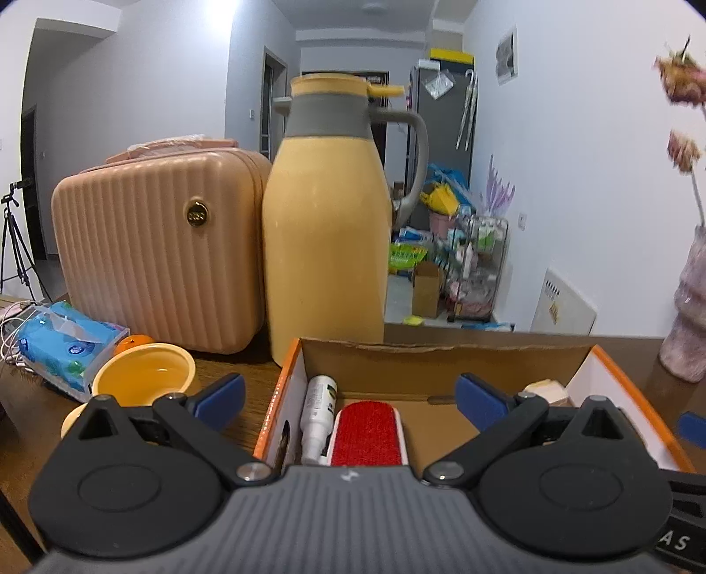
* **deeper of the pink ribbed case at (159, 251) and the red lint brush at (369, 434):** the pink ribbed case
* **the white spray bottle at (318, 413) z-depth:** 0.3 m
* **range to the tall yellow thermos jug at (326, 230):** 0.3 m
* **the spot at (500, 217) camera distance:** 1.9 m
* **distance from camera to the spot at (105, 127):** 2.2 m
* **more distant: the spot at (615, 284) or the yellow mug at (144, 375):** the spot at (615, 284)
